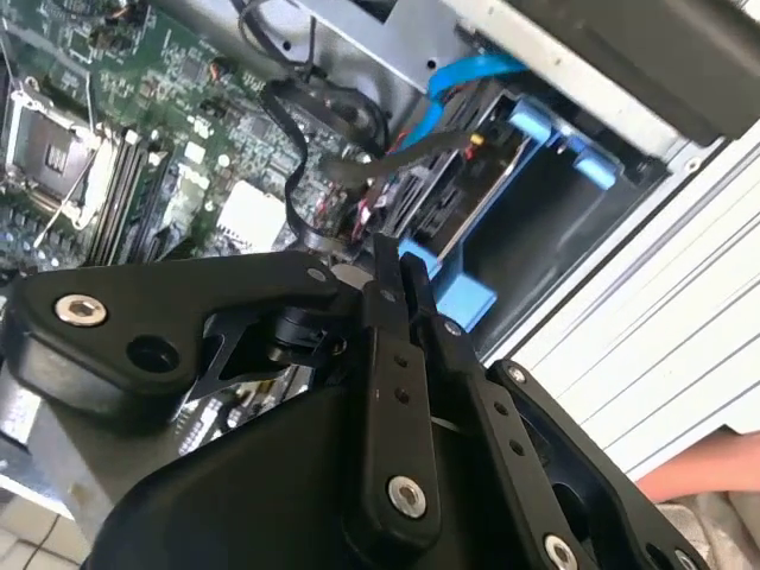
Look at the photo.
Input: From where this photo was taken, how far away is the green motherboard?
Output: 334 mm
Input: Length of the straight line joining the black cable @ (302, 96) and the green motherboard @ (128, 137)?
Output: 129 mm
